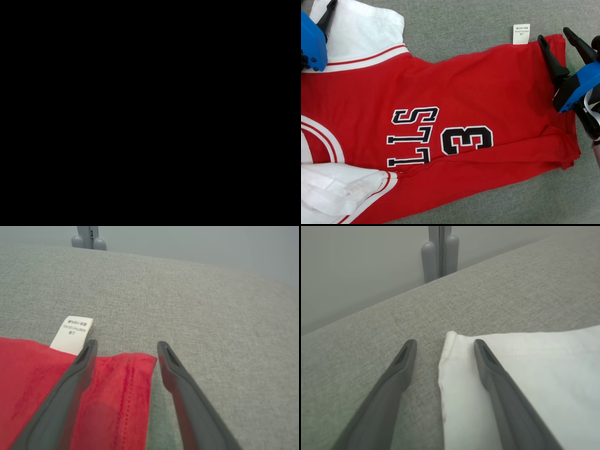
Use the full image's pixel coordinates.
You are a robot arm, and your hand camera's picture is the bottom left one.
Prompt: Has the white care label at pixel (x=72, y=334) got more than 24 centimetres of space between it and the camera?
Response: no

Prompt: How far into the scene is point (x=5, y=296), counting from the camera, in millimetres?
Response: about 127 millimetres

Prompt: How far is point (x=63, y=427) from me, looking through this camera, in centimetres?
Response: about 5.4 centimetres

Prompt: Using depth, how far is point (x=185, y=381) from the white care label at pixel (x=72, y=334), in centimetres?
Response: about 8.7 centimetres

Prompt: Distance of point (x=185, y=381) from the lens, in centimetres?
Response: about 7.7 centimetres

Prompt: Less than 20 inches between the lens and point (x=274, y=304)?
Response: yes

